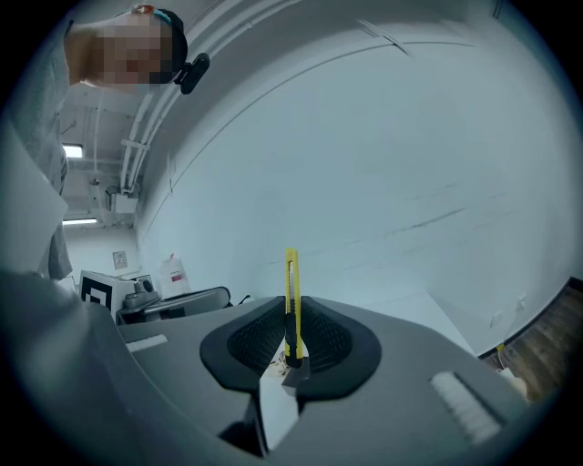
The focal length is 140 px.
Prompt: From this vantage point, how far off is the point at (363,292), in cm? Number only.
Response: 53.9

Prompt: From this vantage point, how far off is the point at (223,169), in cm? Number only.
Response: 85.0

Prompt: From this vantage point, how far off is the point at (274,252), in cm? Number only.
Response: 71.8

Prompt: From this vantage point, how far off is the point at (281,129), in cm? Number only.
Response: 65.0

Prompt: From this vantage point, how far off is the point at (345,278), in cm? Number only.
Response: 57.2

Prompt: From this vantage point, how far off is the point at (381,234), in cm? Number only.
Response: 50.1

